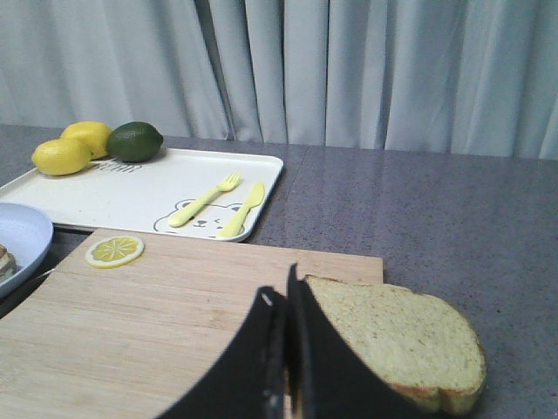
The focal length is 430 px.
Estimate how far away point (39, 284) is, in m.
0.42
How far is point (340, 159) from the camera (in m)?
0.74
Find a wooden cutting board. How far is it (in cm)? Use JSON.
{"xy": [105, 344], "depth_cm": 34.5}
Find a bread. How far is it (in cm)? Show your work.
Location: (410, 336)
Edges: (331, 279), (481, 391)
Apparent size = sqrt((481 - 331)^2 + (391 - 279)^2) = 187 px
Actual size ≈ 14.1 cm
Distance from the camera = focal length * actual size / apparent size = 430 * 14.1 / 187 = 32.4 cm
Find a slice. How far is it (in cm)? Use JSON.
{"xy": [117, 250], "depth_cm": 45.5}
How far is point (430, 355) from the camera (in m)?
0.31
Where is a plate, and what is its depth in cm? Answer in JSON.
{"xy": [26, 227], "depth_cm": 51.3}
